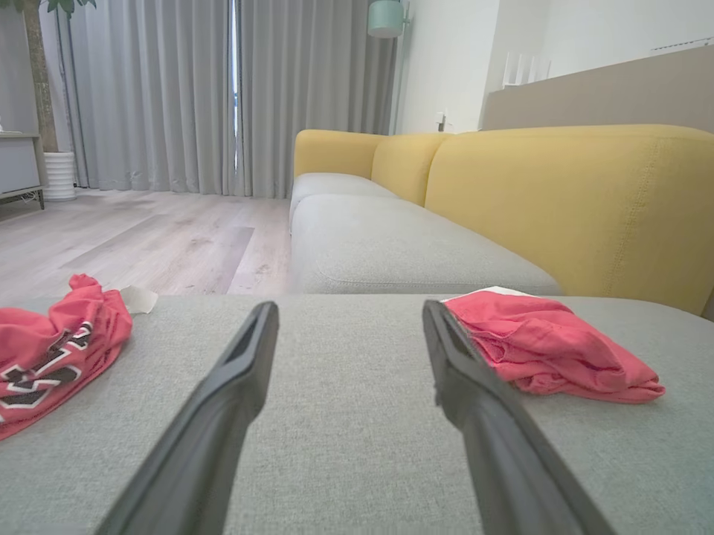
<question>Along the optical axis, what's the offset from pixel (570,243) to pixel (171,267)?
1) 10.1 ft
2) 4.0 ft
3) 6.3 ft
4) 2.5 ft</question>
<answer>4</answer>
<question>Pixel (372,38) is how far from the camera?
1) 11.3 ft
2) 16.3 ft
3) 7.9 ft
4) 5.5 ft</question>
<answer>1</answer>
<question>How much distance separates the camera from pixel (397,493)?
1) 0.7 ft
2) 1.0 ft</question>
<answer>1</answer>
<question>From the camera's point of view, is pixel (118,461) or pixel (236,270) farther away?
1) pixel (236,270)
2) pixel (118,461)</question>
<answer>1</answer>
<question>Quick one: depth of pixel (348,65)?
1) 11.4 ft
2) 23.1 ft</question>
<answer>1</answer>
<question>How far would I have to move to get from pixel (570,243) to pixel (397,493) in a straight line?
1) 1.8 ft
2) 2.6 ft</question>
<answer>2</answer>
